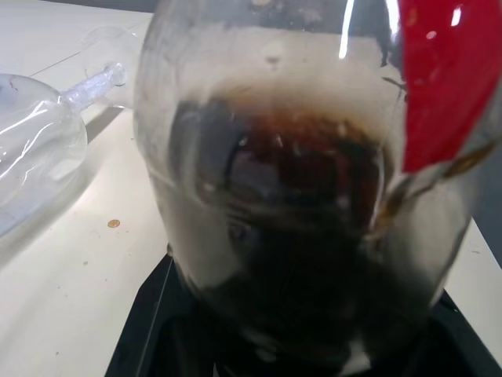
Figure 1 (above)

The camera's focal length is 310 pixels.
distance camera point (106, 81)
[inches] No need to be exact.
9 inches
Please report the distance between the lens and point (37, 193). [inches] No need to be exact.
6 inches
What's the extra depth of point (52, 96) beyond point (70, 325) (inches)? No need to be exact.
2 inches
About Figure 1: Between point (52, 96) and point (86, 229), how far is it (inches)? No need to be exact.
3 inches
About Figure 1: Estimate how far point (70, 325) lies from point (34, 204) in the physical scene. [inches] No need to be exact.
3 inches
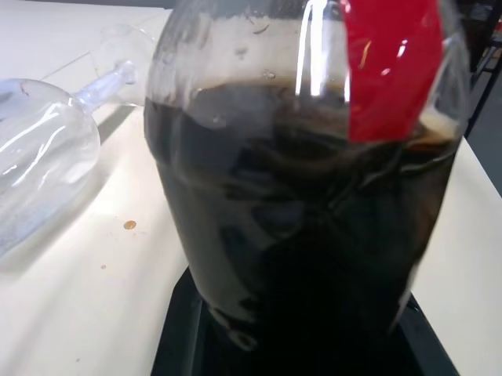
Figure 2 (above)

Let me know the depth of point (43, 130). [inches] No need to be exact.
6 inches
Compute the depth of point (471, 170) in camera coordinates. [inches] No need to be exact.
8 inches
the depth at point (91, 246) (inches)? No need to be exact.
6 inches
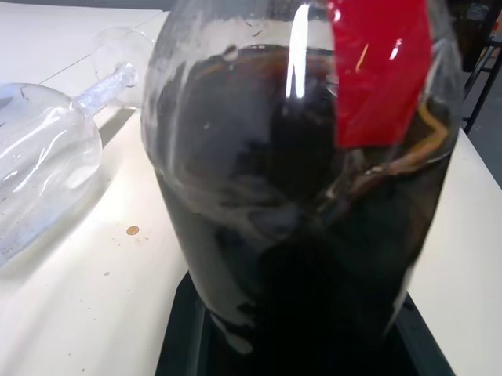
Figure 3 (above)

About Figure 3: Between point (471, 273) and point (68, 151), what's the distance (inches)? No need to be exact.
9 inches
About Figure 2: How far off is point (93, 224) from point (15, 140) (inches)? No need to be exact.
2 inches
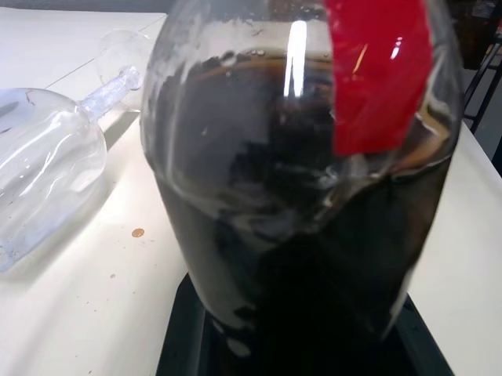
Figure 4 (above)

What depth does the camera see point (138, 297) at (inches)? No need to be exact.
5 inches
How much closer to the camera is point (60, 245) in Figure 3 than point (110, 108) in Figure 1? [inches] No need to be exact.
4 inches
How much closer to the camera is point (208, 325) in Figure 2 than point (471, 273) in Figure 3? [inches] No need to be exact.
3 inches
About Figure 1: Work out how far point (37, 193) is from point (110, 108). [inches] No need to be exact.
5 inches
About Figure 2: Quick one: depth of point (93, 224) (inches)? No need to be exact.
7 inches
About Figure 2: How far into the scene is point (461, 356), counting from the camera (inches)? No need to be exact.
5 inches
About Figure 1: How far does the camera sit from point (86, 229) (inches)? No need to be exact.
7 inches
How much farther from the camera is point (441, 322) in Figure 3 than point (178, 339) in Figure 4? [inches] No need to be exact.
3 inches
